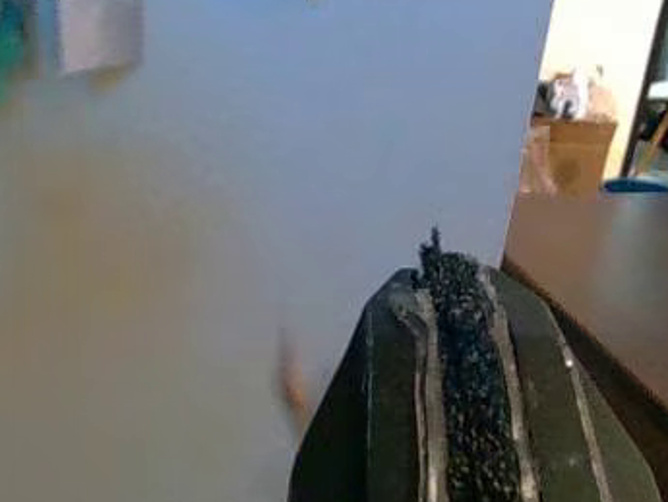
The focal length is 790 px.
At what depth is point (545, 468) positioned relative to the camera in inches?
2.84

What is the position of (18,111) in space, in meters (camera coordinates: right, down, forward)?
(-0.169, -0.075, 0.425)

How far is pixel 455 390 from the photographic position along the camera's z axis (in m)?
0.079

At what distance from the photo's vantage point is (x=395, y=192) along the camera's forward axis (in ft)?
1.641

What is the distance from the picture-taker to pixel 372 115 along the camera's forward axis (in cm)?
47.5

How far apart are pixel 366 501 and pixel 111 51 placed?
0.383 m

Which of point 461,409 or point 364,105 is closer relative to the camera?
point 461,409

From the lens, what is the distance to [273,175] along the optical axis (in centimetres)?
47.7

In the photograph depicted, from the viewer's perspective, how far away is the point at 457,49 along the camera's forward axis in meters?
0.469

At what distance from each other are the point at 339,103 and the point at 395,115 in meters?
0.037

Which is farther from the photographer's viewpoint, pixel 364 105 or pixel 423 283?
pixel 364 105

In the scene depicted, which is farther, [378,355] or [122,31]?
[122,31]

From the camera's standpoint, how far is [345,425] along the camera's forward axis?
0.259 feet

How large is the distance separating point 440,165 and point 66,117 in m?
0.226

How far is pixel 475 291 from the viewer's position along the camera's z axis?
0.092 m

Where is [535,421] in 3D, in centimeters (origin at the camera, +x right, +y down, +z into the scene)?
(2.0, 1.6, 7.6)

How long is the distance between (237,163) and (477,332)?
0.394 m
